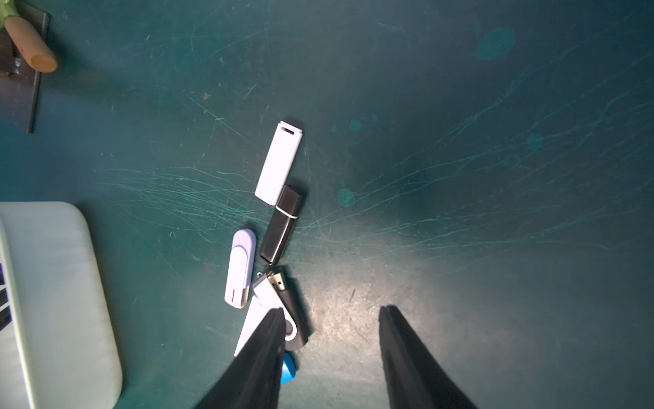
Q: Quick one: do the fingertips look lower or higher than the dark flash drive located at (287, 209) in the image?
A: Lower.
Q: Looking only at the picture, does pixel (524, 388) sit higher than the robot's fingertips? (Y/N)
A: N.
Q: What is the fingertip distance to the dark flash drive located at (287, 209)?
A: About 8.9cm.
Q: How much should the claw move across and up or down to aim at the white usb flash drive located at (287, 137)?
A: Left 3.0cm; up 4.8cm.
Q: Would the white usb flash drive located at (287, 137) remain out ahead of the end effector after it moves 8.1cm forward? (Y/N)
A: Y.
